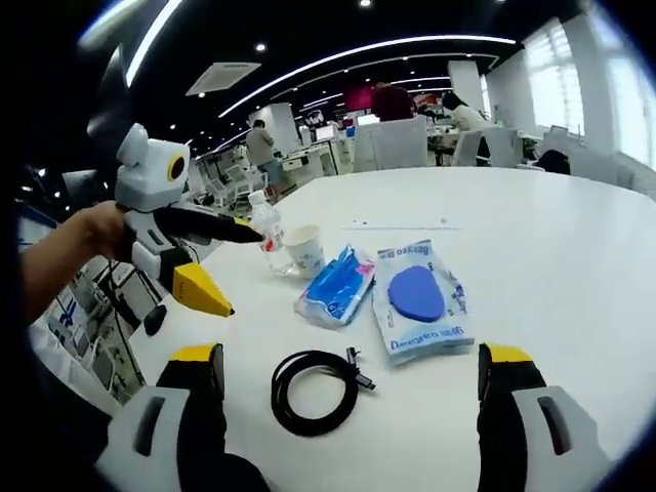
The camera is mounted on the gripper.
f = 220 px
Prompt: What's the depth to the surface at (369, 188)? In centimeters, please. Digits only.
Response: 72.6

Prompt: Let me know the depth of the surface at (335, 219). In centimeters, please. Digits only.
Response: 56.4

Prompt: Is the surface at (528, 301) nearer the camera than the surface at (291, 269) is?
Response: Yes

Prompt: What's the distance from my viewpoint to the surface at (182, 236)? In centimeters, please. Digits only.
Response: 18.0

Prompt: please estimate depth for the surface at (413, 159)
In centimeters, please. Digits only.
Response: 112.9

